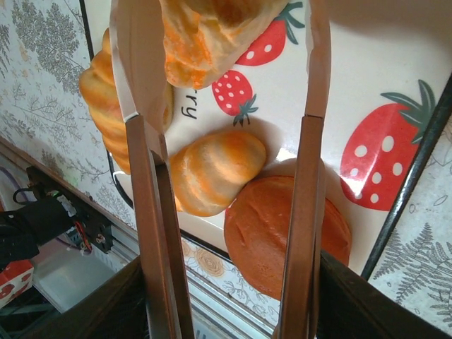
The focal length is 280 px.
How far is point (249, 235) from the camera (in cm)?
18.1
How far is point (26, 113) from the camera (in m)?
0.400
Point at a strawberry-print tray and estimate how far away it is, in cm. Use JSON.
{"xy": [391, 67], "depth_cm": 14.0}
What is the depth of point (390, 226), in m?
0.173
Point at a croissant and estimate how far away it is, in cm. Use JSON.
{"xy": [210, 169], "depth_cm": 19.3}
